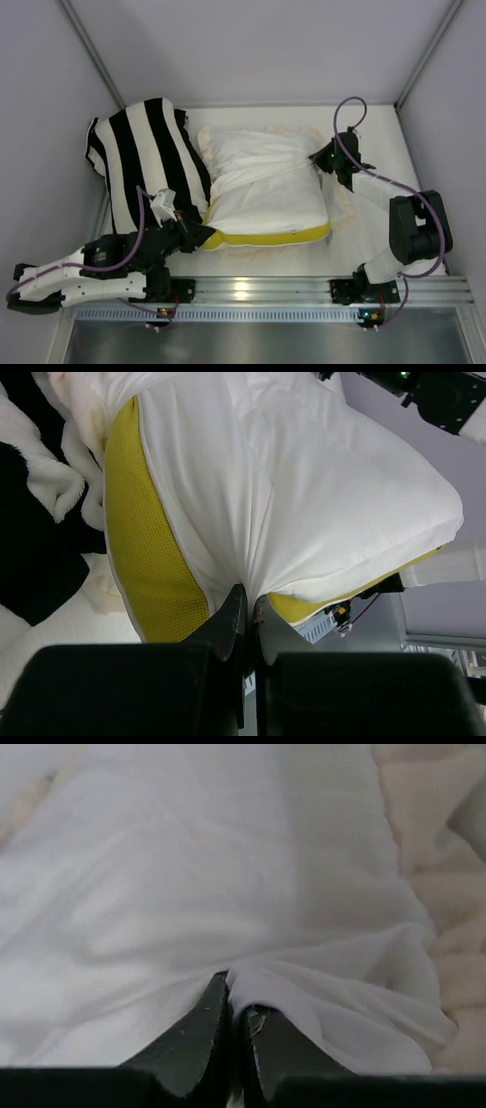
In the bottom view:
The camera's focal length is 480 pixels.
camera-to-pillowcase at (211, 835) distance:
207 millimetres.
the spot at pixel (31, 1030)/the frill at (433, 798) farther from lens:
The spot at pixel (31, 1030).
3D distance between the spot at pixel (53, 814) and the spot at pixel (363, 821):
174 millimetres.
the spot at pixel (240, 821) camera depth:
202 millimetres.
estimated depth of the spot at pixel (60, 880):
256 millimetres.
measured depth of the spot at pixel (53, 814):
269 millimetres.
nearer the camera, the spot at pixel (384, 1082) or the spot at pixel (363, 821):
The spot at pixel (384, 1082).
